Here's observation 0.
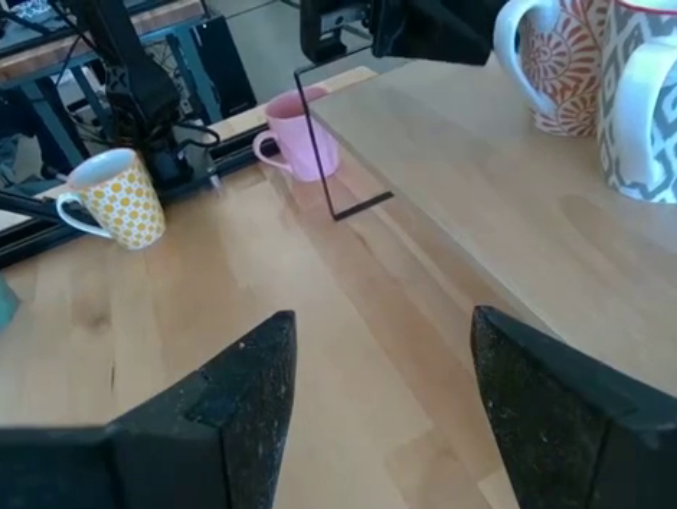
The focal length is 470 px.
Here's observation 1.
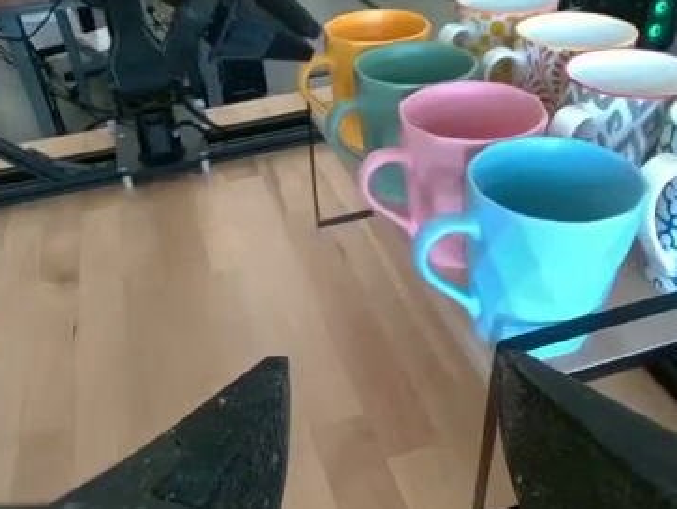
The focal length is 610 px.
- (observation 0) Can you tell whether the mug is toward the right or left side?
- Left.
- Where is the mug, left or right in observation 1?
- Right.
